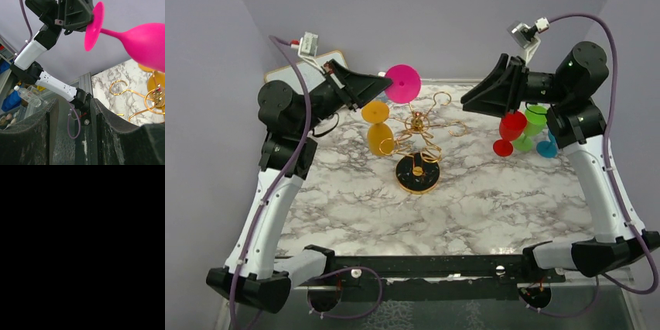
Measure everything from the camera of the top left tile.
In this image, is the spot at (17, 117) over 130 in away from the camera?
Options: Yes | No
No
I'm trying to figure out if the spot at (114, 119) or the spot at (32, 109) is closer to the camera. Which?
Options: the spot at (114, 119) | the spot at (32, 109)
the spot at (114, 119)
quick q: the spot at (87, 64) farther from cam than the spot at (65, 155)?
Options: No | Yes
Yes
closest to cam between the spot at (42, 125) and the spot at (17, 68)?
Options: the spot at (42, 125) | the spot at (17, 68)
the spot at (42, 125)
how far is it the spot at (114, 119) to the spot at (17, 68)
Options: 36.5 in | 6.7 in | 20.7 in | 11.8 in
20.7 in
